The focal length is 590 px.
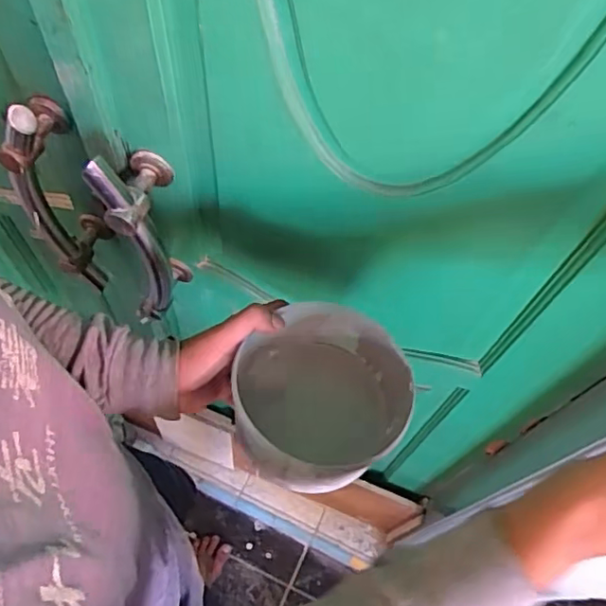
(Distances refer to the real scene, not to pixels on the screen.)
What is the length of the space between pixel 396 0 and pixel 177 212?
36.3cm

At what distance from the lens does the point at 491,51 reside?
0.343m

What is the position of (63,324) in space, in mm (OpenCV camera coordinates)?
(-187, 17, 461)

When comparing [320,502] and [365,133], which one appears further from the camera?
[320,502]

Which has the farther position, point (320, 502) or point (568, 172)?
point (320, 502)

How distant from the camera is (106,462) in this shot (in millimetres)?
412

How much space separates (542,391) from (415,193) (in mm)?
302

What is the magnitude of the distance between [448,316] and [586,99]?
29.3 centimetres

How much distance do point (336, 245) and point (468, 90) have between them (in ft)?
0.746

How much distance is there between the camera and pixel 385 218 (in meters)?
0.511

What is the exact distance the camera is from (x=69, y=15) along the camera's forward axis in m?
0.422

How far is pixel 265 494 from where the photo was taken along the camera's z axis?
1.382 metres

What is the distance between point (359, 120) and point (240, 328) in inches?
7.01

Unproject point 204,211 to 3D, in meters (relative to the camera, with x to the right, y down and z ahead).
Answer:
(-0.103, -0.095, 0.615)

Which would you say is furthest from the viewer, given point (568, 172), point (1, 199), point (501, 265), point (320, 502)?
point (320, 502)

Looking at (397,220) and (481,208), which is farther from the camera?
(397,220)

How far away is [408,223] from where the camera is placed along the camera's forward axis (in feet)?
1.657

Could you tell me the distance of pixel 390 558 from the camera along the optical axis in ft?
1.106

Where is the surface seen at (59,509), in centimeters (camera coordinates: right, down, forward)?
(-13.1, 11.1, 31.7)

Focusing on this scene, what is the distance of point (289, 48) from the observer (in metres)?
0.399

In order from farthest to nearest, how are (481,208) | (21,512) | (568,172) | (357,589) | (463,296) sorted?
(463,296), (481,208), (568,172), (357,589), (21,512)

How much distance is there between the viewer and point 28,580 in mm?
250

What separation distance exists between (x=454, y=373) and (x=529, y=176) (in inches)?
13.08
